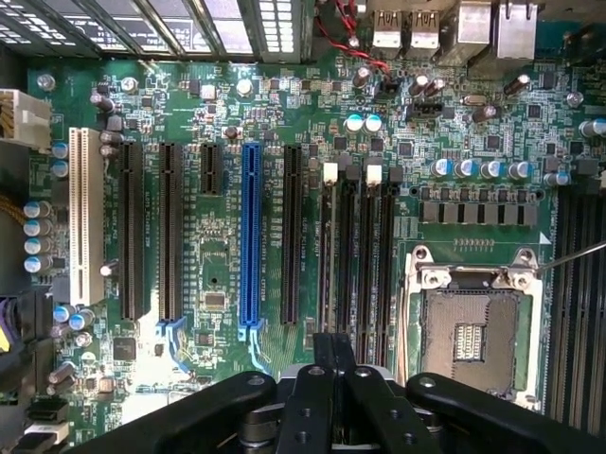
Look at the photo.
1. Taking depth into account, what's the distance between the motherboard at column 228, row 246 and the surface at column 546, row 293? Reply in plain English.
The 3D distance between the motherboard at column 228, row 246 and the surface at column 546, row 293 comes to 171 mm.
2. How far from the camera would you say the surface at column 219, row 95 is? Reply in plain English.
The distance between the camera and the surface at column 219, row 95 comes out to 189 mm.
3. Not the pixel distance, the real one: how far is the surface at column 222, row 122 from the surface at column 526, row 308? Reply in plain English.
Between the surface at column 222, row 122 and the surface at column 526, row 308, the distance is 187 mm.
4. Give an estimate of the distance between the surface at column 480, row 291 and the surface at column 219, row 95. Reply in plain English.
distance from the surface at column 480, row 291 to the surface at column 219, row 95 is roughly 170 mm
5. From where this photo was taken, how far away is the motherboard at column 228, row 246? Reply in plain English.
From the lens, the motherboard at column 228, row 246 is about 194 mm away.
